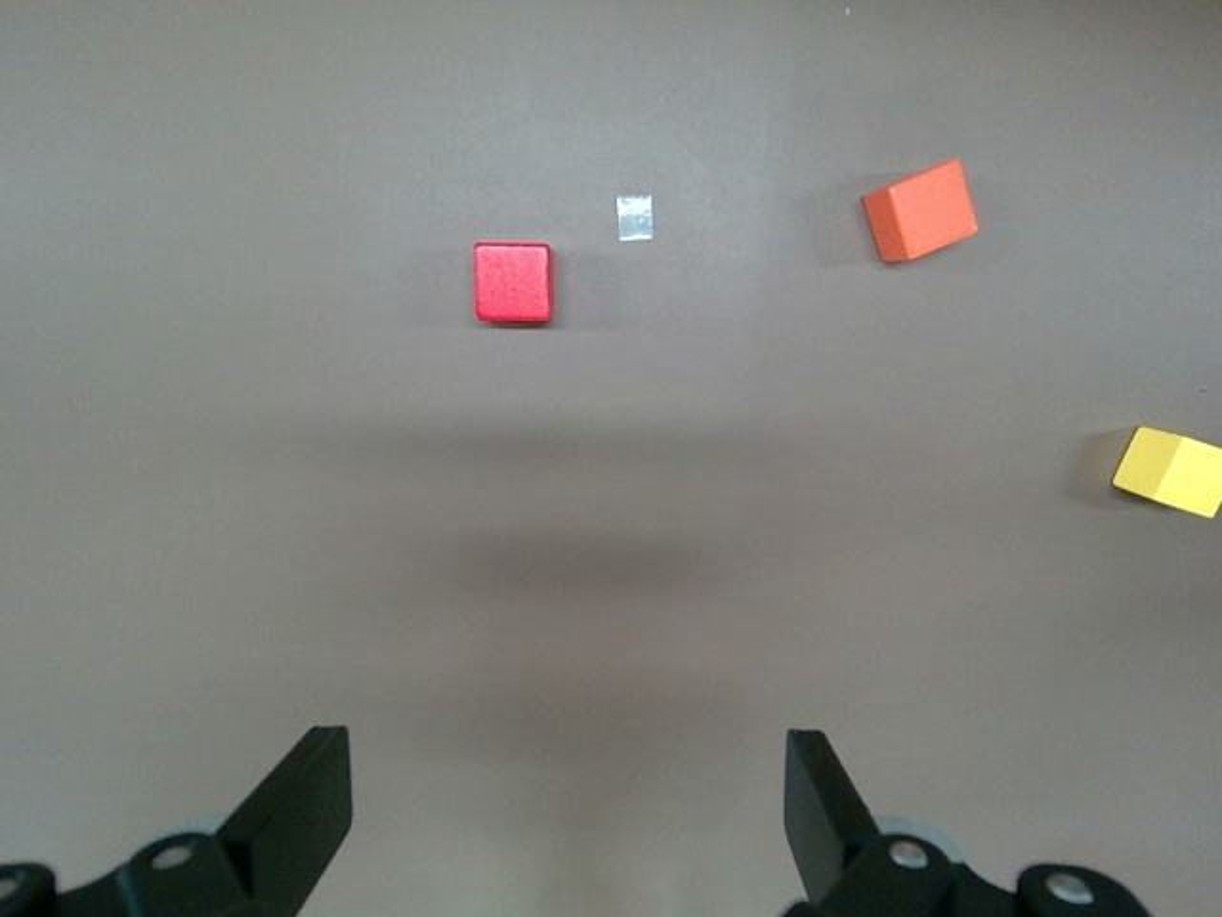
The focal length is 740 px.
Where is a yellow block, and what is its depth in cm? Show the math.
Location: (1173, 469)
Opposite edges: (1163, 503), (1185, 438)
Span in pixels = sqrt((1185 - 1163)**2 + (503 - 438)**2) = 69 px
Actual span ~ 4.9 cm
Depth = focal length * actual span / span in pixels = 740 * 4.9 / 69 = 52.6 cm
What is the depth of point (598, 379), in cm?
54.5
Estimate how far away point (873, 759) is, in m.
0.63
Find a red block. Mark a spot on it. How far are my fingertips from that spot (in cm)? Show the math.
Where the fingertips would meet: pixel (570, 746), depth ~ 16.4 cm
Red block: pixel (510, 268), depth ~ 48.6 cm
Ahead = object depth - fingertip depth = 48.6 - 16.4 = 32.2 cm
Right of the fingertips ~ -5.9 cm
Down from the fingertips ~ -19.2 cm
Total distance = sqrt(ahead**2 + right**2 + down**2) = sqrt(32.2**2 + (-5.9)**2 + (-19.2)**2) = 38.0 cm
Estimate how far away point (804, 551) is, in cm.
58.3
